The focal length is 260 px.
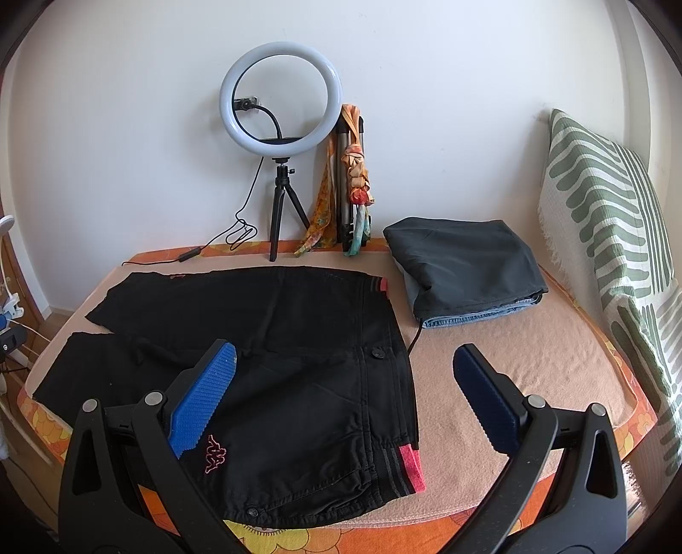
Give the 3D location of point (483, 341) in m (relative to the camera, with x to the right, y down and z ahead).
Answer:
(0.212, 0.103, 0.350)

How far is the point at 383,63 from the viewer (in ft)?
1.473

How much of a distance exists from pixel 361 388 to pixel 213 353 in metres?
0.216

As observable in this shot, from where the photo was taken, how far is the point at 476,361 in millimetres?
89

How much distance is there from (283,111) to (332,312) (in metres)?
0.449

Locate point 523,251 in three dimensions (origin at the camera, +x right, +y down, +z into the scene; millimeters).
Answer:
(313, -37, 381)

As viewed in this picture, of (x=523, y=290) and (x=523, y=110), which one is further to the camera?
(x=523, y=110)

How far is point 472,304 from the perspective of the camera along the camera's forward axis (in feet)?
1.105

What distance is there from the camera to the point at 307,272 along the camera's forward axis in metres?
0.502

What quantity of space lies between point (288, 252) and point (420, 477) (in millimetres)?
528

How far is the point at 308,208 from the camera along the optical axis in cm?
62.9

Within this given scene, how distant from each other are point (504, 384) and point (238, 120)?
2.134 ft

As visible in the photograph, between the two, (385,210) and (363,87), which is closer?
(363,87)

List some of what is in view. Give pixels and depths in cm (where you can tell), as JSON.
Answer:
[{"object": "striped pillow", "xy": [605, 213]}, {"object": "tripod", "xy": [281, 179], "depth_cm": 53.7}, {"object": "peach blanket", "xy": [512, 362], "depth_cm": 30.5}]

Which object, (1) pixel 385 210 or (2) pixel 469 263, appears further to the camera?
(1) pixel 385 210

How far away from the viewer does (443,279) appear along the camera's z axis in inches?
14.38

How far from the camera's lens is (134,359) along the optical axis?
0.285 m

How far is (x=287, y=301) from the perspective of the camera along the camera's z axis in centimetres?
42.2
